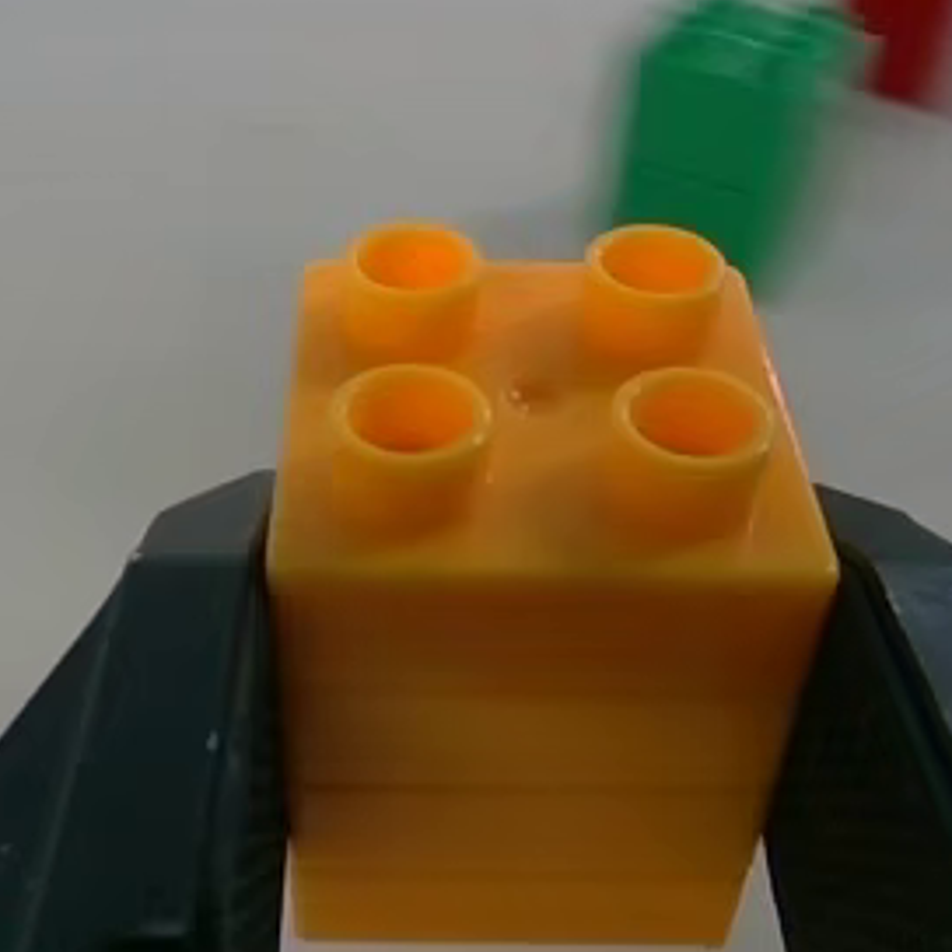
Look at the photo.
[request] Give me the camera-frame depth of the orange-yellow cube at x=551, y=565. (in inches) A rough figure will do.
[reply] 3 in.
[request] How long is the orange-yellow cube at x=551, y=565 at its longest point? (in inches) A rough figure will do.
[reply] 2 in.
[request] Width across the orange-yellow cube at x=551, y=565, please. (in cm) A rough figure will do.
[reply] 3 cm.
